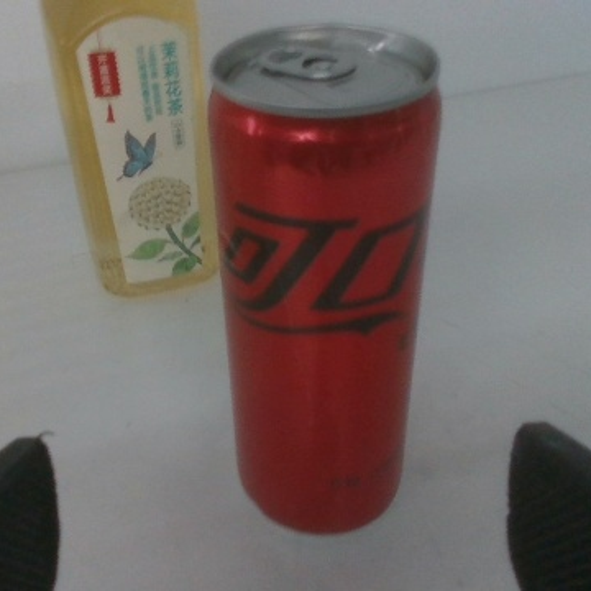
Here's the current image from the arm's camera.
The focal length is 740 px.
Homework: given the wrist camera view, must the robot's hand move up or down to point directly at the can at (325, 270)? up
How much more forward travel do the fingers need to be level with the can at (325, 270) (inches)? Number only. 2.6
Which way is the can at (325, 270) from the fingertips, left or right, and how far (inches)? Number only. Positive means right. 0.5
